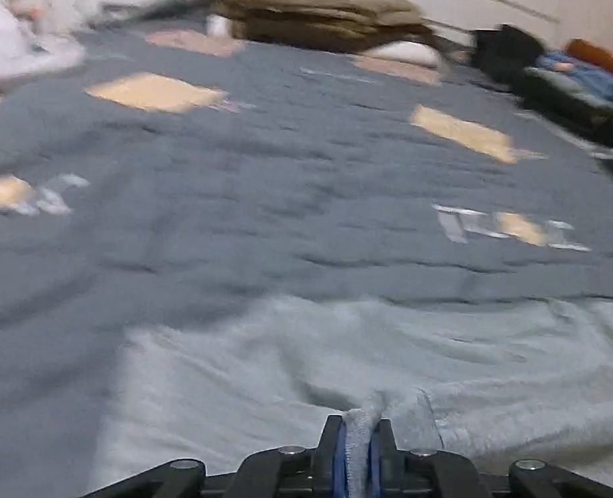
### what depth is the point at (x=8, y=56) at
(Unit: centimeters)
79.1

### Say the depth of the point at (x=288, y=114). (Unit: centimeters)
75.2

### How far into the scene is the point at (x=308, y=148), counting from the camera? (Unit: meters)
0.621

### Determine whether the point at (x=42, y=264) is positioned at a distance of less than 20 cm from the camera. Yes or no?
no

